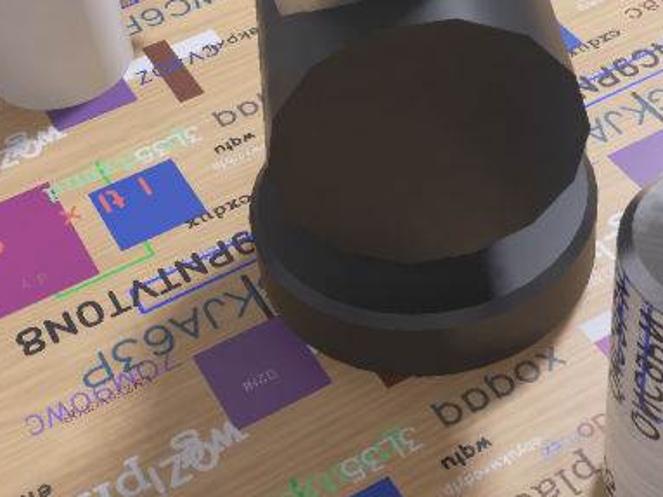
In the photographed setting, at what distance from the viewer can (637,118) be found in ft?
1.814

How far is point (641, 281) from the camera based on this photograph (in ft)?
1.104

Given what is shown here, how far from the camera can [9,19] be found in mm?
565

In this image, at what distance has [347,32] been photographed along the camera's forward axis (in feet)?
1.222

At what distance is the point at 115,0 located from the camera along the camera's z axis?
0.596 meters

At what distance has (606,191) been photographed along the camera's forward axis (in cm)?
52.5

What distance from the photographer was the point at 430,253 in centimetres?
43.6
